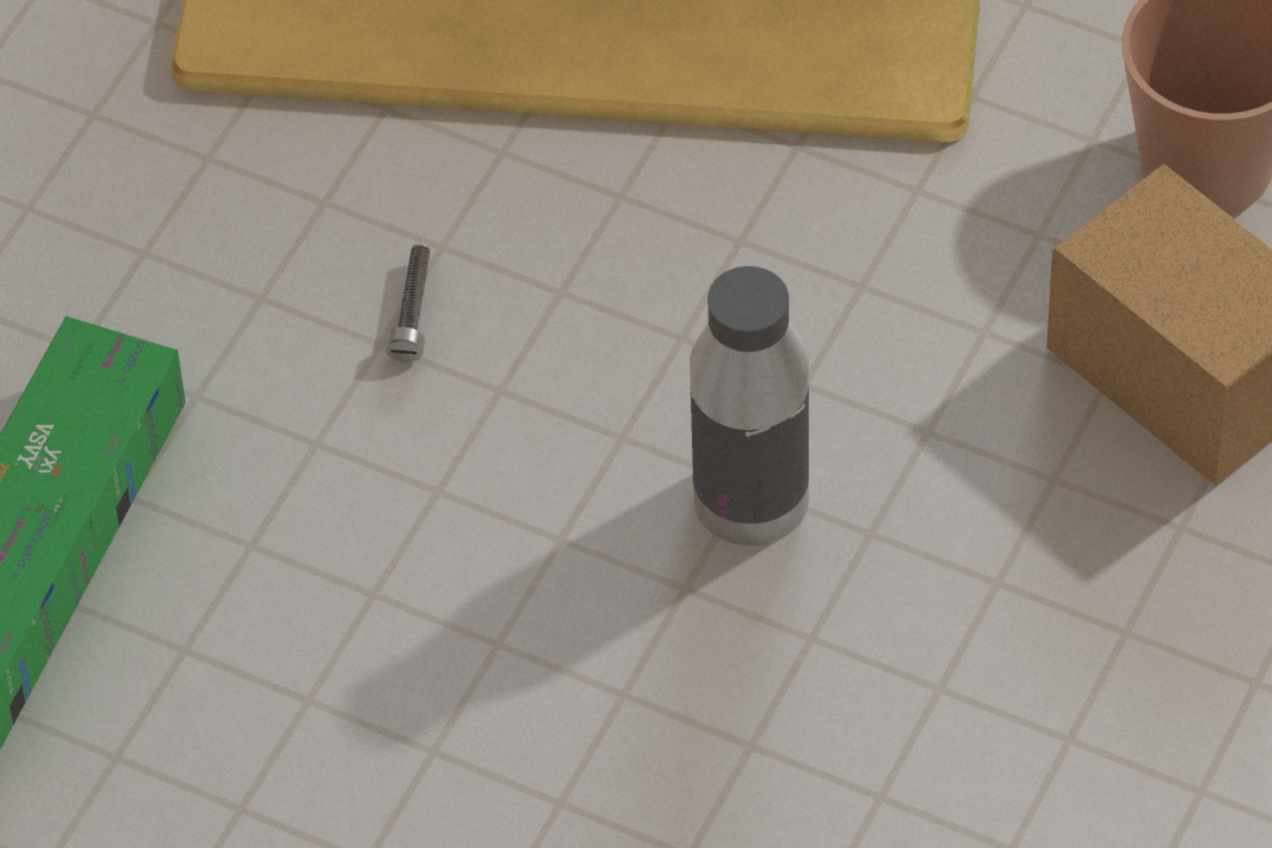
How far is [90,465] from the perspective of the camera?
7.139 ft

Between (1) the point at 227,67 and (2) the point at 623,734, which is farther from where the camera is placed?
(1) the point at 227,67

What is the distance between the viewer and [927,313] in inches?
88.74

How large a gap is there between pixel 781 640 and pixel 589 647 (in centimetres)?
7.3

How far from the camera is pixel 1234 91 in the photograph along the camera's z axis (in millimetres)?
2293

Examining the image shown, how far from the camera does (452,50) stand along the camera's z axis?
7.621ft

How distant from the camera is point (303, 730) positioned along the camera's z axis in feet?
7.045

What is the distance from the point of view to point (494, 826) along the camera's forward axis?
2.120 m

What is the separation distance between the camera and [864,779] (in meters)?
2.128

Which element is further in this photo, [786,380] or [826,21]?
[826,21]

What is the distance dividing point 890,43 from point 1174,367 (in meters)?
0.224

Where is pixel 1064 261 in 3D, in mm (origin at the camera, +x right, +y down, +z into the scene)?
(164, -62, 2188)

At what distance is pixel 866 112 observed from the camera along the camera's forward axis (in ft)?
7.541

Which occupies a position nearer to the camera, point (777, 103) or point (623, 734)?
point (623, 734)

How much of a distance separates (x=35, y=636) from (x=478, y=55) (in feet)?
1.088

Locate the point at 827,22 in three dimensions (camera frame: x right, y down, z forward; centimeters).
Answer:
(7.8, -16.4, 232.7)

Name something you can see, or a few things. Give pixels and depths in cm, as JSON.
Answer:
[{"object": "box", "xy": [1171, 320], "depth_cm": 216.8}, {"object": "bolt", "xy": [406, 332], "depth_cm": 223.6}]

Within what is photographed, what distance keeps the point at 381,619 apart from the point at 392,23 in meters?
0.285
